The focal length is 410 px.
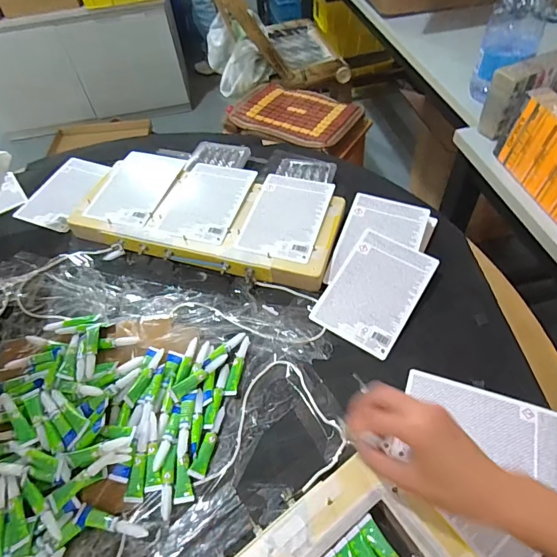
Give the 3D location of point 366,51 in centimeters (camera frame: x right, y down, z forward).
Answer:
(46.9, -121.5, 221.5)

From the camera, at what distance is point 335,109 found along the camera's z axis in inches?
45.06

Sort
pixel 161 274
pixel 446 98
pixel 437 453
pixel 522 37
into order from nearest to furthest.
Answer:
pixel 437 453, pixel 161 274, pixel 522 37, pixel 446 98

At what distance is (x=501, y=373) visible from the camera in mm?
517

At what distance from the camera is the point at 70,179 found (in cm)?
78.1

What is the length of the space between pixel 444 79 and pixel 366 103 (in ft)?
4.089

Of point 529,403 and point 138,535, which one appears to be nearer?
point 138,535

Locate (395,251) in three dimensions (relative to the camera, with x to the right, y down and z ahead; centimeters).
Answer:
(16.9, -3.9, 60.0)

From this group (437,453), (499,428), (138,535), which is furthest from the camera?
(499,428)

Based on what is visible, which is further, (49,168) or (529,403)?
(49,168)

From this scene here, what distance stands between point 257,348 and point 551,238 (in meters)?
0.484

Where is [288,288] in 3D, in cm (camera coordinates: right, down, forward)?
(1.4, 1.5, 60.6)

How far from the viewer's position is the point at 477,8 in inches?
43.89

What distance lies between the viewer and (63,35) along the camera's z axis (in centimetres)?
198.1

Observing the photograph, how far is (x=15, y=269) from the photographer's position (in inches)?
26.19

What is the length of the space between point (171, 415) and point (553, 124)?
2.265 feet

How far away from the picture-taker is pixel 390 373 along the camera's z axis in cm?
52.1

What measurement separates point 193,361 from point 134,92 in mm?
2076

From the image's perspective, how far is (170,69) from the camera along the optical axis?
2.103 metres

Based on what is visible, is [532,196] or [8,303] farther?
[532,196]

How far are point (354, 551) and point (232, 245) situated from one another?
40.7 cm

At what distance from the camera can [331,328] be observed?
22.09 inches

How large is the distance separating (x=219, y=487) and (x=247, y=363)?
0.148 m
